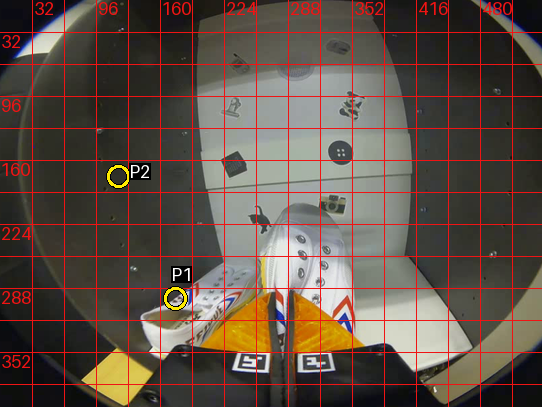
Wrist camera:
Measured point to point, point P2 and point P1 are 17 cm apart.
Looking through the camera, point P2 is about 18 cm away.
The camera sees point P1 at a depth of 22 cm.
